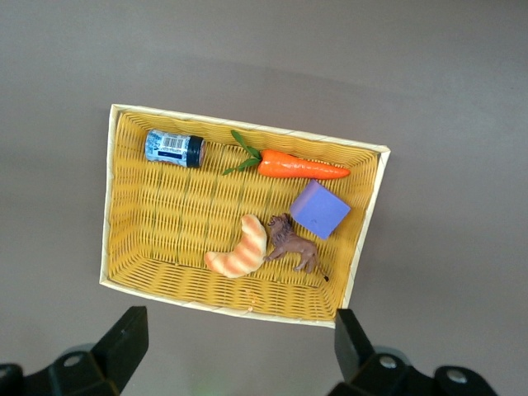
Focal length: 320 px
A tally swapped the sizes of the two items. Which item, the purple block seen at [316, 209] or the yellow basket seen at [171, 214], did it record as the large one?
The purple block
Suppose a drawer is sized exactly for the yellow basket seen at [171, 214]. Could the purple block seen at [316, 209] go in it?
Yes
